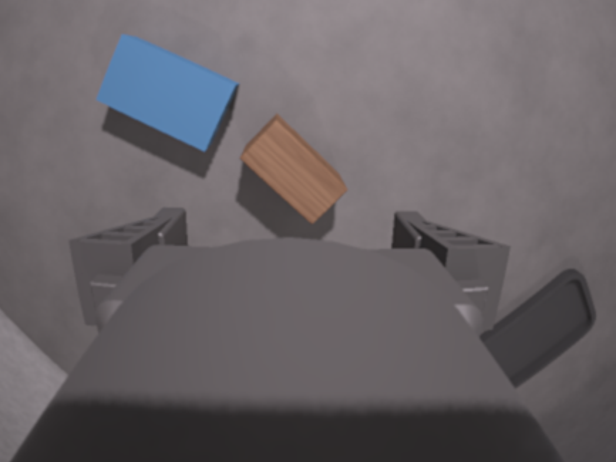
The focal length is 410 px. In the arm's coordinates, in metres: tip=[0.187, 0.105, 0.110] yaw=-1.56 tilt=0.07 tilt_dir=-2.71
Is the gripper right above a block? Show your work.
Block: at (293, 169)
Where the gripper would land: (286, 160)
Offset right in the picture ≈ 0.005 m
Offset up in the picture ≈ -0.005 m
Picture right, in the arm's axes = (cos(yaw), sin(yaw)) = (cos(-1.56), sin(-1.56)) = (0.011, -1.000)
Picture up, in the arm's axes = (-sin(yaw), cos(yaw)) = (1.000, 0.011)
Move = offset right * picture right + offset up * picture up = 0.005 * (0.011, -1.000) + (-0.005) * (1.000, 0.011) = (-0.005, -0.005) m
Goal = tip + move = (0.187, 0.105) + (-0.005, -0.005) = (0.182, 0.100) m
Length of the move = sqrt((-0.005)^2 + (-0.005)^2) = 0.007 m
Lined up (within 0.02 m)? 0.007 < 0.02, so yes
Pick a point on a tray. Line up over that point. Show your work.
Tray: at (542, 327)
Where the gripper would land: (286, 160)
Offset right in the picture ≈ 0.276 m
Offset up in the picture ≈ -0.188 m
Picture right, in the arm's axes = (cos(yaw), sin(yaw)) = (cos(-1.56), sin(-1.56)) = (0.011, -1.000)
Picture up, in the arm's axes = (-sin(yaw), cos(yaw)) = (1.000, 0.011)
Move = offset right * picture right + offset up * picture up = 0.276 * (0.011, -1.000) + (-0.188) * (1.000, 0.011) = (-0.185, -0.278) m
Goal = tip + move = (0.187, 0.105) + (-0.185, -0.278) = (0.002, -0.173) m
Length of the move = sqrt((-0.185)^2 + (-0.278)^2) = 0.334 m
Lined up to begin with (within 0.02 m)? 0.334 >= 0.02, so no
